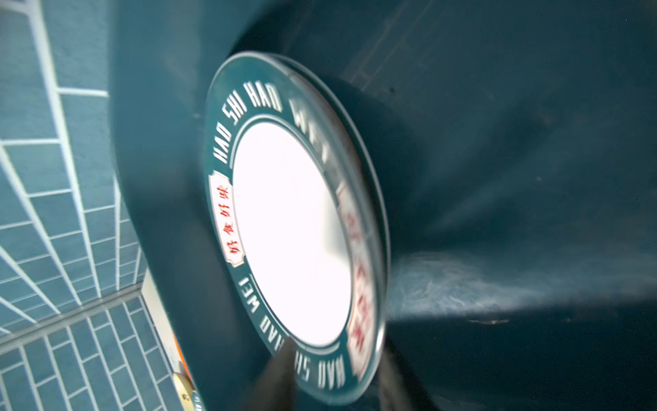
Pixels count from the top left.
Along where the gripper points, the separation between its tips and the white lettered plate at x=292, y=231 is 6 centimeters.
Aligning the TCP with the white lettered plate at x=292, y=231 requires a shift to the left.
